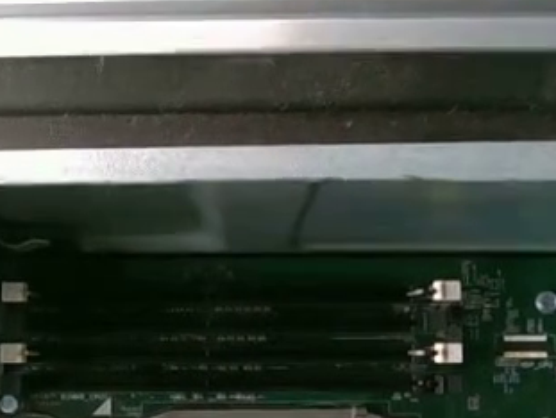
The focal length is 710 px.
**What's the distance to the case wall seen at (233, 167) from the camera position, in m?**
0.102 metres.

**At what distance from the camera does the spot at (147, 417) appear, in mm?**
Depth: 236 millimetres.

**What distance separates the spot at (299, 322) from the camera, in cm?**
24.3 centimetres or so.

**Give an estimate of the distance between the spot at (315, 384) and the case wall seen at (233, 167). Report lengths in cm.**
Somewhere around 15.3 centimetres.

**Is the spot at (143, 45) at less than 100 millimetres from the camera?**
No.

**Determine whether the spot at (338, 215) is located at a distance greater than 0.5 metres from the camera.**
No.

